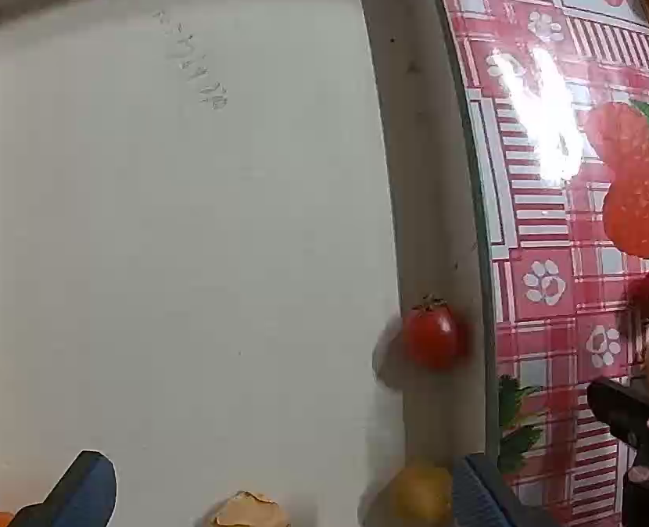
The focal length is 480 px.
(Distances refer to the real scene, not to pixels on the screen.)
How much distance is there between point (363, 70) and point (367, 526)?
0.183 meters

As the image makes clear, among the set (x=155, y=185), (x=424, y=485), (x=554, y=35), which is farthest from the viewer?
(x=554, y=35)

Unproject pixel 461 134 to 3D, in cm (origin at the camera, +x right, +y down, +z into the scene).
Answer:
(4.7, -4.5, 15.8)

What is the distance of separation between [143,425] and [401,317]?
10.7 centimetres

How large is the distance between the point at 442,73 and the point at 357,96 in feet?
0.119

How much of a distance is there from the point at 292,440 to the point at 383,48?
164 mm

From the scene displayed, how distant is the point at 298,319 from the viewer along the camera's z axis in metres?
0.176

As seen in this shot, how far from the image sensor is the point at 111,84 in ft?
0.597

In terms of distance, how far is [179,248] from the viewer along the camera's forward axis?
0.176 m

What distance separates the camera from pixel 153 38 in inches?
7.29

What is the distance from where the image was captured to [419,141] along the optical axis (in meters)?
0.187

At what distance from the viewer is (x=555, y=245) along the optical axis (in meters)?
0.188

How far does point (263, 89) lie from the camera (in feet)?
0.606

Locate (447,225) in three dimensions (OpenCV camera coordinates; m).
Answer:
(0.046, -0.015, 0.177)

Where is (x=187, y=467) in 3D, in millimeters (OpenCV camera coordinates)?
(-52, 77, 167)

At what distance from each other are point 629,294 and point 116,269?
0.721 feet

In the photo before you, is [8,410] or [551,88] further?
[551,88]

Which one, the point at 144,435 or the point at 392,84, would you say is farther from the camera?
the point at 392,84

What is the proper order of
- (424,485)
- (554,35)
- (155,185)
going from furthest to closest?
(554,35) > (155,185) > (424,485)

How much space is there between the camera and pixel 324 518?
6.60 inches

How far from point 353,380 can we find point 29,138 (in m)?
0.171

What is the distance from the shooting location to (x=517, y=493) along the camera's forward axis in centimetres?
17.6

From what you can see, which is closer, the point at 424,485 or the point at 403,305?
the point at 424,485
